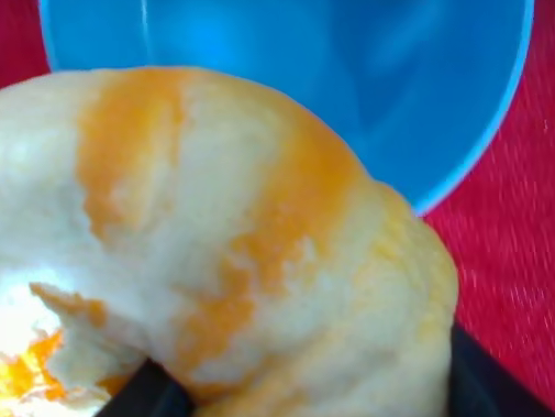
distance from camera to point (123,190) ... 8.8 cm
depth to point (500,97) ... 16.2 cm
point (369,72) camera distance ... 20.4 cm
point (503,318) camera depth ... 23.6 cm
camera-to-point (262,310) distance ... 8.7 cm
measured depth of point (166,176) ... 8.9 cm
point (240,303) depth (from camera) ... 8.7 cm
